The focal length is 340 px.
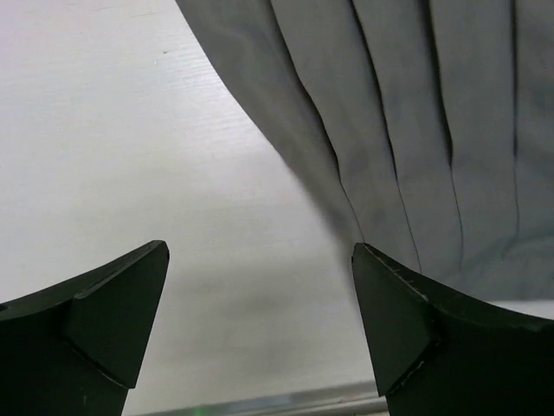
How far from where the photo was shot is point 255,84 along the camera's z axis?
0.862ft

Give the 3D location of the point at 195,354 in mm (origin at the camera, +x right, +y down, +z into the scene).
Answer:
(-64, 122, 290)

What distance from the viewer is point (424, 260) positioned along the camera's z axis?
10.92 inches

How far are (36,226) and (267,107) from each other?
21.0 centimetres

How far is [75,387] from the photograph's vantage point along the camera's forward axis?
0.082m

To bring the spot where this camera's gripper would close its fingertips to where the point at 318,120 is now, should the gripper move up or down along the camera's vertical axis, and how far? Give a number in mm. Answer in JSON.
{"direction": "up", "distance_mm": 86}

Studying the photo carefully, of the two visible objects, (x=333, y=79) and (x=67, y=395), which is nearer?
(x=67, y=395)

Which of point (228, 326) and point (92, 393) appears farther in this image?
point (228, 326)

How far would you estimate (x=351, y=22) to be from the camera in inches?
9.87

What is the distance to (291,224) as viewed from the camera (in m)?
0.278

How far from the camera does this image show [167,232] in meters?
0.277

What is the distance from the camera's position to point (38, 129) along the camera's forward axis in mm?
265

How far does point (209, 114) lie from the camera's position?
266mm

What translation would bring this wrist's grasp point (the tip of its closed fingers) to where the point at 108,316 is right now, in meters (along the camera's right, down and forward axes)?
(-0.041, 0.014, -0.052)

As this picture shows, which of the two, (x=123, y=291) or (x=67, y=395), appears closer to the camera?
(x=67, y=395)

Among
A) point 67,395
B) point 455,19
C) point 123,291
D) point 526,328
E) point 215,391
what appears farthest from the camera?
point 215,391

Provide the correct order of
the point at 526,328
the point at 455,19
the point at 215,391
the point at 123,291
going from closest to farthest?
the point at 526,328
the point at 123,291
the point at 455,19
the point at 215,391

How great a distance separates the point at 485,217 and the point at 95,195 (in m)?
0.316

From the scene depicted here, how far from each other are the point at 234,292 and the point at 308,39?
8.13 inches

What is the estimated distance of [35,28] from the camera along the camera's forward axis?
0.256 metres

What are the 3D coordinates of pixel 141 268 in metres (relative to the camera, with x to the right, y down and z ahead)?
(-0.046, 0.020, 0.121)

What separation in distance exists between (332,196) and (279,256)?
66mm

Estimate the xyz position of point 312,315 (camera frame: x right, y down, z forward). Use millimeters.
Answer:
(36, 88, 288)

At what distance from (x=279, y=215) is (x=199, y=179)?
7.0 cm

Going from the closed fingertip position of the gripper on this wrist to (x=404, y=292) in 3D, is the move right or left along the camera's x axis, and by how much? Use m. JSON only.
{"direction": "right", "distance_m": 0.041}

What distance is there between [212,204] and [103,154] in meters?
0.095

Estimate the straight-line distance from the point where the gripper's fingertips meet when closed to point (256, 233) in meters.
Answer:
0.129
